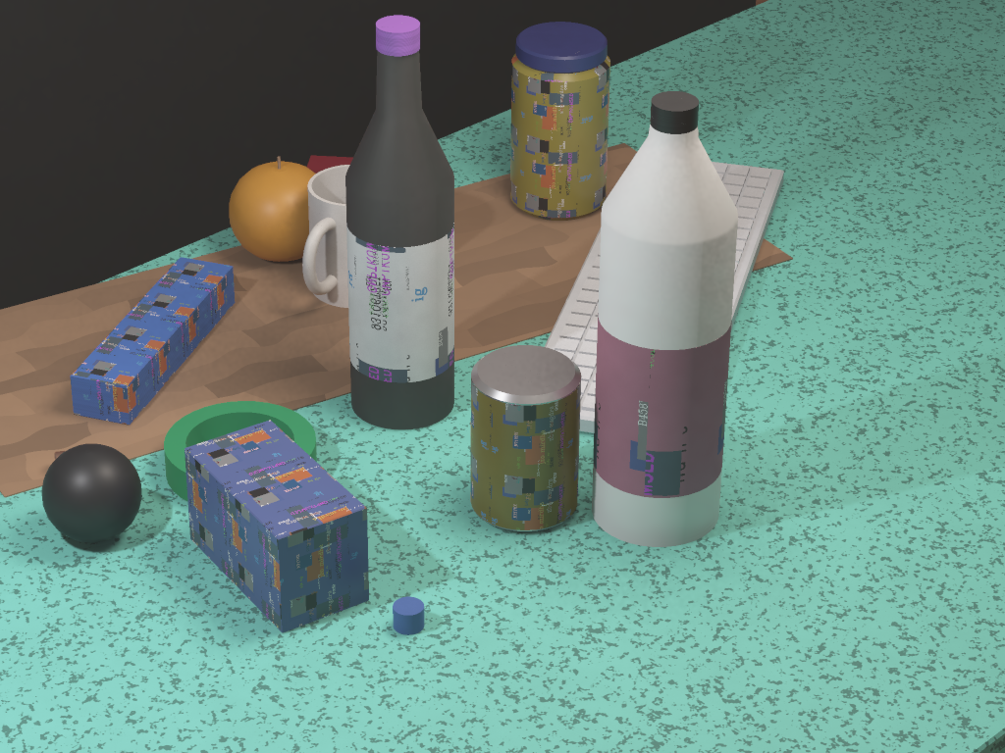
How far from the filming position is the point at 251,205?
79.56 inches

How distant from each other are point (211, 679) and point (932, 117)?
3.300 ft

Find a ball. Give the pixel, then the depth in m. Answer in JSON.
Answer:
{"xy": [91, 492], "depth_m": 1.686}

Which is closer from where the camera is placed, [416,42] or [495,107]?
[416,42]

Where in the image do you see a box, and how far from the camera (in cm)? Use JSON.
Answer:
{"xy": [152, 341], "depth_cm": 188.7}

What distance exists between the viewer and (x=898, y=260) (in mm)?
2079

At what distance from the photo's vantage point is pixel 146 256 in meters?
2.504

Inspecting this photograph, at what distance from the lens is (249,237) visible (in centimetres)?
203.0

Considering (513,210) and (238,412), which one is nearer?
(238,412)

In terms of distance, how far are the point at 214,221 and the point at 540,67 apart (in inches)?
23.40

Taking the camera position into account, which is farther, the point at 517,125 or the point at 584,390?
the point at 517,125

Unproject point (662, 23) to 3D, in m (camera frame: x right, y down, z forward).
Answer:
(0.185, -0.409, 2.952)

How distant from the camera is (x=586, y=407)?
6.061 feet

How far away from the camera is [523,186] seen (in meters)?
2.122

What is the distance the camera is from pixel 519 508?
172.7 cm

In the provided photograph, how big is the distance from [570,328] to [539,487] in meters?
0.252

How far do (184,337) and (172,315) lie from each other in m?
0.019

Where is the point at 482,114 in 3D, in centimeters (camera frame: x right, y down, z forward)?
(-2.2, -28.6, 278.4)

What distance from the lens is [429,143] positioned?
1760 mm
